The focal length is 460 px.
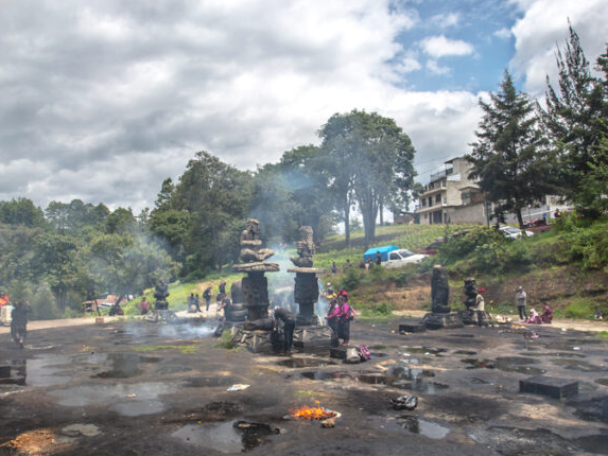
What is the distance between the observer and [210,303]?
37589mm

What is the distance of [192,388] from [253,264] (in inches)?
264

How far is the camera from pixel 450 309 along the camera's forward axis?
20960mm

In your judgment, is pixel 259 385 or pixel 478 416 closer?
pixel 478 416

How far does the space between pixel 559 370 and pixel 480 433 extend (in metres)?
5.65

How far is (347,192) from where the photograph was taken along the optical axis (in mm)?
52832

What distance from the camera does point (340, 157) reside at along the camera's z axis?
51500 mm

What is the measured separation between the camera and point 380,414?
7330mm

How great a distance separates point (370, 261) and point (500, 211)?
11375 millimetres

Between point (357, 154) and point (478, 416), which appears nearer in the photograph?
point (478, 416)

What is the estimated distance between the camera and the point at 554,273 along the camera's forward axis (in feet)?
81.3

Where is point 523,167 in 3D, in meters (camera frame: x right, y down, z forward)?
(16.86, -4.70, 36.92)

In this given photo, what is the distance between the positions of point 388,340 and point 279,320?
433cm

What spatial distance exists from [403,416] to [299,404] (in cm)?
172

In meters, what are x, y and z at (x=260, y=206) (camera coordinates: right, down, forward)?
(-4.95, -2.40, 50.34)

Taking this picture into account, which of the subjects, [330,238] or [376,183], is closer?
[376,183]

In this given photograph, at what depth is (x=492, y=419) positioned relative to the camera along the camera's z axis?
7.18 m

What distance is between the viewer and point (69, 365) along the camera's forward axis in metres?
11.8

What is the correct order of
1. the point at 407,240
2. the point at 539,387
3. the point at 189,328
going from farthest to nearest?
the point at 407,240 → the point at 189,328 → the point at 539,387

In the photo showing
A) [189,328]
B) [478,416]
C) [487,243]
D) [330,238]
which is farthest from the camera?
[330,238]

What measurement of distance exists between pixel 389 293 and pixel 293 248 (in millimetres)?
23299

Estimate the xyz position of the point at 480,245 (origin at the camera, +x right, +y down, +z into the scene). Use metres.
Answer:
(10.75, 1.10, 29.05)

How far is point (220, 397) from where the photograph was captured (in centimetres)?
829
